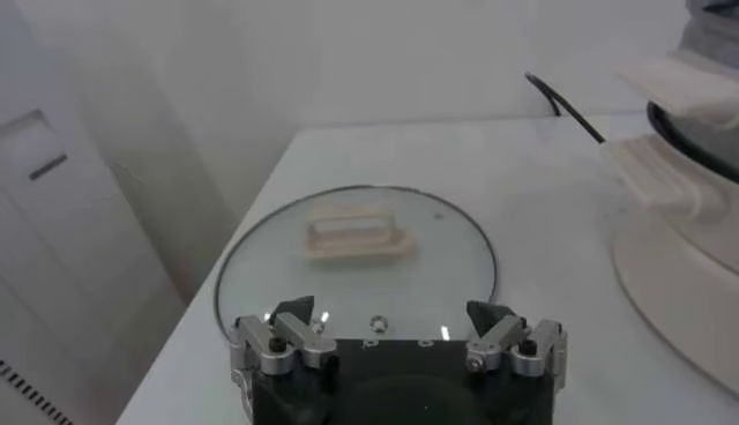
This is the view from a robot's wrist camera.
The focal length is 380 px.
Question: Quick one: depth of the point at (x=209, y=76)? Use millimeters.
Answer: The depth is 634 millimeters.

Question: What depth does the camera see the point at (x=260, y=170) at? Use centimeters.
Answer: About 74.5 centimeters from the camera.

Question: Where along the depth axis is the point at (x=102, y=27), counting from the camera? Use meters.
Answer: Approximately 0.594 meters.

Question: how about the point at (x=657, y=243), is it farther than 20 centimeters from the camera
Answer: yes

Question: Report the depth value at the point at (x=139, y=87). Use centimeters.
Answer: Roughly 65.3 centimeters.

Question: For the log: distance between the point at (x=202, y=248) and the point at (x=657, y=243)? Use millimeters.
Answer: 874 millimeters

